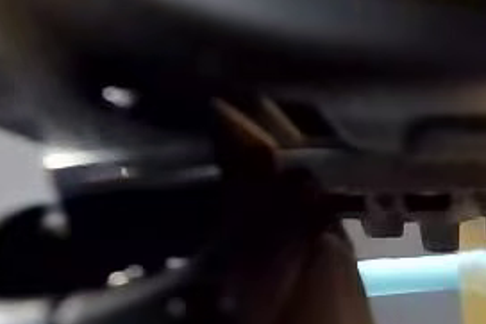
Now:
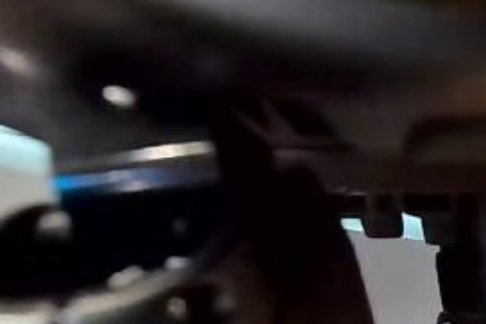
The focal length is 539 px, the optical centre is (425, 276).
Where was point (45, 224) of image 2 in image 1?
on the gripper
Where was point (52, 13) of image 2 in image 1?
on the gripper
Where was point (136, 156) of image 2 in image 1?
moved
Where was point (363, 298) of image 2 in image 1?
on the gripper
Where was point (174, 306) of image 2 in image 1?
on the gripper
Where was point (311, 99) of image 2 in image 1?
on the gripper
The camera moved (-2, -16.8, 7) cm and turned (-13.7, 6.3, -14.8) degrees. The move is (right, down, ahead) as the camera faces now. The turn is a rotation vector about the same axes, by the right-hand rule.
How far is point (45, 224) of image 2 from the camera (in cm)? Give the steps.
Same point in image 1: it moves with the camera, so can't triangulate
Depth ≈ 5.5 cm
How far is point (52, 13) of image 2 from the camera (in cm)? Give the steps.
Same point in image 1: it moves with the camera, so can't triangulate
Depth ≈ 5.1 cm
